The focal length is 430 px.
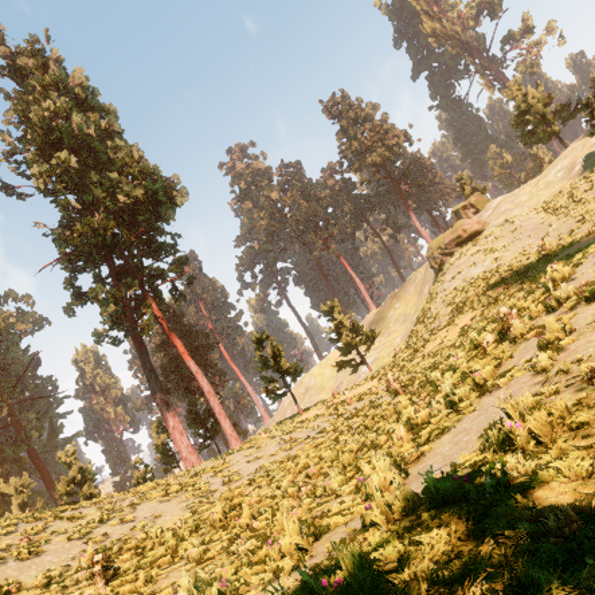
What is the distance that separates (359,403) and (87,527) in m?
12.1

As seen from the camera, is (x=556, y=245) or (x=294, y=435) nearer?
(x=294, y=435)

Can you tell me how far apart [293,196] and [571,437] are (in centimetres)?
7064

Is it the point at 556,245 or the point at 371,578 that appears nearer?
the point at 371,578

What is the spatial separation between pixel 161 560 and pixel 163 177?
3304 cm

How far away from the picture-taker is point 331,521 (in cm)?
536

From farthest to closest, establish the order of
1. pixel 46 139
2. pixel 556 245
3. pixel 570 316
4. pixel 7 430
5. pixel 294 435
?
pixel 7 430
pixel 46 139
pixel 556 245
pixel 294 435
pixel 570 316

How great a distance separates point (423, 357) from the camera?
2225 centimetres

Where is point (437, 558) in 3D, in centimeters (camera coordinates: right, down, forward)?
(93, 174, 277)

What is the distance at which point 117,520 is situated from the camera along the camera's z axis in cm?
1326

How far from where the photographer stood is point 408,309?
54.2 meters

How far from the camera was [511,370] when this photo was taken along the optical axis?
25.3ft

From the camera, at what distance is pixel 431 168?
7933 centimetres

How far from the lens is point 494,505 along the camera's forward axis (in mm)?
3266

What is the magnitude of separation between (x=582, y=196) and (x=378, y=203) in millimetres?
46696

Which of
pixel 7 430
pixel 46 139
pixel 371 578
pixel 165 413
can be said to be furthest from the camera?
pixel 7 430

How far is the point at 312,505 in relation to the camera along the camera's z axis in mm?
8784

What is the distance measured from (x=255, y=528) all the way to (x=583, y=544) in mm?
8282

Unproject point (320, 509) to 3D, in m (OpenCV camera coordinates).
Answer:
(0.42, 4.00, 7.78)

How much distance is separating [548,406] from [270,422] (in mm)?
63628

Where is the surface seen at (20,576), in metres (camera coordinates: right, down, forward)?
(-7.03, 7.10, 10.00)

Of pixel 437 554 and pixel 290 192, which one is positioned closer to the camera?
pixel 437 554

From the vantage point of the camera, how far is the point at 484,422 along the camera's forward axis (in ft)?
20.3
